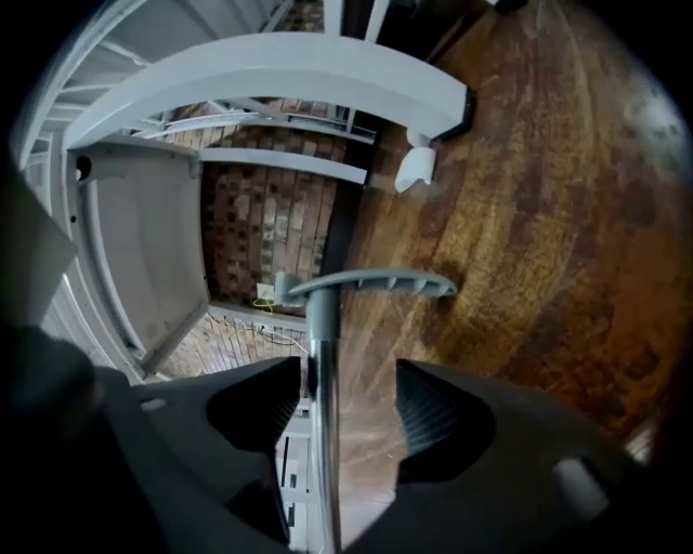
<question>how far is the point at column 406, row 405 from the point at column 403, row 303 in real life
Reply in plain English.</question>
<answer>That's roughly 125 mm.</answer>
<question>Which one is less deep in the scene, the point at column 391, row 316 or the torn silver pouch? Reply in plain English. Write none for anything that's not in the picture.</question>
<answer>none</answer>
<question>Where in the image do you see a grey handle grip, and how far from the camera (in millimeters)? Write none for anything that's not in the picture.</question>
<answer>column 368, row 285, 106 mm</answer>
